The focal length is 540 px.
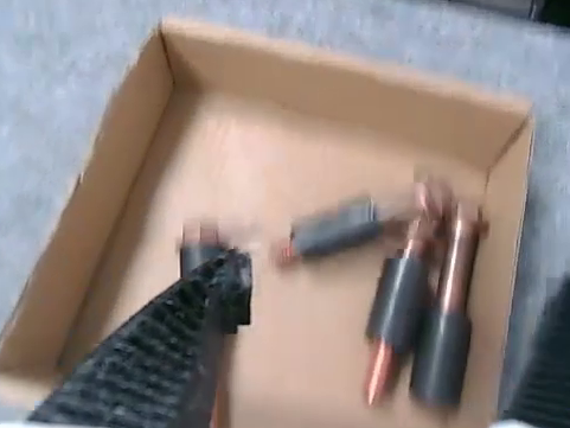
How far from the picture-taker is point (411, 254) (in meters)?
0.21

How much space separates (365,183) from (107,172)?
108 mm

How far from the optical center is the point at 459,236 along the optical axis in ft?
0.69

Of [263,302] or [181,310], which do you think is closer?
[181,310]

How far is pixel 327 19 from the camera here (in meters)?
0.26

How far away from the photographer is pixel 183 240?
0.22 meters

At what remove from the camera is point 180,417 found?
87mm

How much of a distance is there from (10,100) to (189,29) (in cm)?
10.0

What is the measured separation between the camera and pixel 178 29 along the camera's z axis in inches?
8.73

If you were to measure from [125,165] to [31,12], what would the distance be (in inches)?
4.48

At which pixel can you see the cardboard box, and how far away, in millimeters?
[100, 203], 214 millimeters

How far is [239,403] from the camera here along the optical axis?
20.8 centimetres

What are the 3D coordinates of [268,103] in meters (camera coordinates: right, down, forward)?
(-0.008, -0.050, 0.244)

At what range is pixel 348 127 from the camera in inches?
9.45

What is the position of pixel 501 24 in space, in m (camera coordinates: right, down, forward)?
(0.106, -0.092, 0.258)

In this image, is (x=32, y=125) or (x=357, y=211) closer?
(x=357, y=211)

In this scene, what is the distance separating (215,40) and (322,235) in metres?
0.09

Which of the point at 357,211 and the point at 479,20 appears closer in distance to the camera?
the point at 357,211
